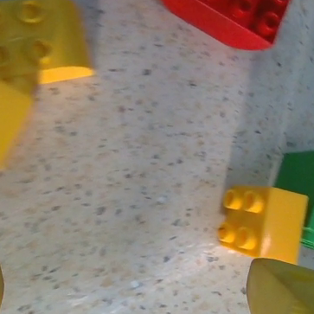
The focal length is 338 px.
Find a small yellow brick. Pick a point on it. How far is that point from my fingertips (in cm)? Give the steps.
Where the fingertips would meet: pixel (124, 276), depth ≈ 9.3 cm
Small yellow brick: pixel (262, 222), depth ≈ 14.1 cm
Forward = object depth - fingertip depth = 14.1 - 9.3 = 4.8 cm
Right of the fingertips ≈ 5.9 cm
Down from the fingertips ≈ -0.5 cm
Total distance = √(forward² + right² + down²) = √(4.8² + 5.9² + (-0.5)²) = 7.6 cm
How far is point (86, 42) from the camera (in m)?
0.16
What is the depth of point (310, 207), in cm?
14.8
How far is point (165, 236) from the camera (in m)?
0.16
